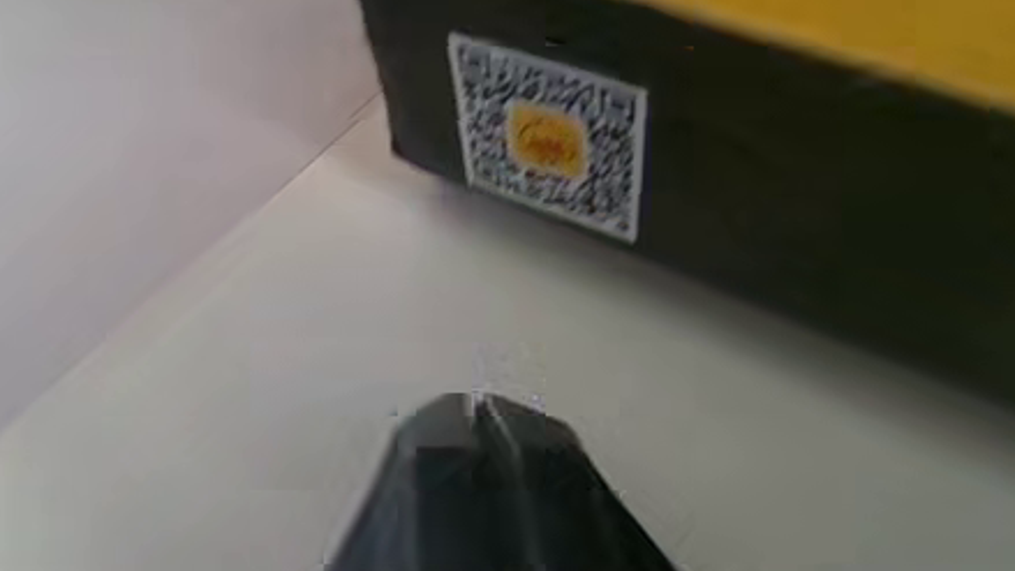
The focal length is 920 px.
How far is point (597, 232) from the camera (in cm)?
11.7
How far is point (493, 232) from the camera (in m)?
0.131
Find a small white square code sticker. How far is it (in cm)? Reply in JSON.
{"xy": [549, 139], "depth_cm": 11.2}
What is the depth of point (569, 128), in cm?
10.8
